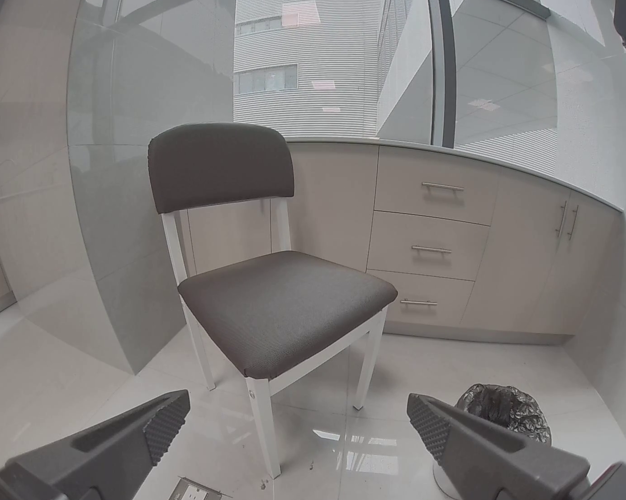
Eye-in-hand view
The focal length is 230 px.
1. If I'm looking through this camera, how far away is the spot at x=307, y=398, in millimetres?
677
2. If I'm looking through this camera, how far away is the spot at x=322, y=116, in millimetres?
1291
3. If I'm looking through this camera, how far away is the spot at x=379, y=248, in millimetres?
866
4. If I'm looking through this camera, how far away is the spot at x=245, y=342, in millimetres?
305
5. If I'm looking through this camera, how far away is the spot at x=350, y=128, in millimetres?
1294
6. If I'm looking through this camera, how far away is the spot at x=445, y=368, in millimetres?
816
